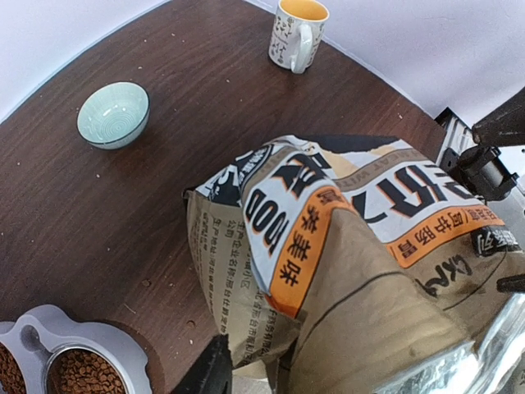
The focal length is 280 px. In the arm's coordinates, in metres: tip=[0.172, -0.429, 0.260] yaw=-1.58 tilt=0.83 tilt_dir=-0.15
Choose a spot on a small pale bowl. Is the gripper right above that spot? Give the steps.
Small pale bowl: pixel (113, 115)
Going straight down, the gripper lands at: (241, 324)
Offset right in the image ≈ -0.212 m
Offset up in the image ≈ 0.275 m
Image right, in the arm's axes = (cos(yaw), sin(yaw)) = (cos(-1.58), sin(-1.58)) = (-0.009, -1.000)
Image up, in the arm's axes = (-sin(yaw), cos(yaw)) = (1.000, -0.009)
Move = offset right * image right + offset up * image up = -0.212 * (-0.009, -1.000) + 0.275 * (1.000, -0.009) = (0.277, 0.210) m
Goal = tip + move = (0.172, -0.429) + (0.277, 0.210) = (0.449, -0.219) m
Length of the move = sqrt(0.277^2 + 0.210^2) = 0.348 m
Lined up (within 0.02 m)? 0.348 >= 0.02, so no
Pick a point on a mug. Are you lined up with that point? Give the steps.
Mug: pixel (290, 28)
Going straight down, the gripper lands at: (241, 324)
Offset right in the image ≈ 0.051 m
Offset up in the image ≈ 0.425 m
Image right, in the arm's axes = (cos(yaw), sin(yaw)) = (cos(-1.58), sin(-1.58)) = (-0.009, -1.000)
Image up, in the arm's axes = (-sin(yaw), cos(yaw)) = (1.000, -0.009)
Move = offset right * image right + offset up * image up = 0.051 * (-0.009, -1.000) + 0.425 * (1.000, -0.009) = (0.425, -0.055) m
Goal = tip + move = (0.172, -0.429) + (0.425, -0.055) = (0.597, -0.484) m
Length of the move = sqrt(0.425^2 + (-0.055)^2) = 0.429 m
Lined up (within 0.02 m)? 0.429 >= 0.02, so no
